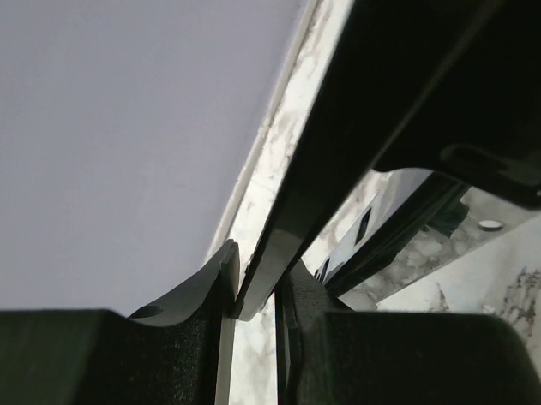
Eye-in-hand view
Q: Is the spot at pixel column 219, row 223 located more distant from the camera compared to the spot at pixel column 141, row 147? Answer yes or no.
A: yes
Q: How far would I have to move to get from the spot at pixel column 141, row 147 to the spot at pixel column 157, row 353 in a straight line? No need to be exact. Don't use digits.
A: forty centimetres
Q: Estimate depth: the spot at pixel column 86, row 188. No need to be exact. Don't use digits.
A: forty centimetres
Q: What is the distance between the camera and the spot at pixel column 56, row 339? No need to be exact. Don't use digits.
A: three centimetres
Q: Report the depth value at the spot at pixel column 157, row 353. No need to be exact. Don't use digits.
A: five centimetres
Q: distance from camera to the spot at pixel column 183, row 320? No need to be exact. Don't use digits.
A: six centimetres
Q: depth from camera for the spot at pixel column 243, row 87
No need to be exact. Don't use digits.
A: forty-five centimetres
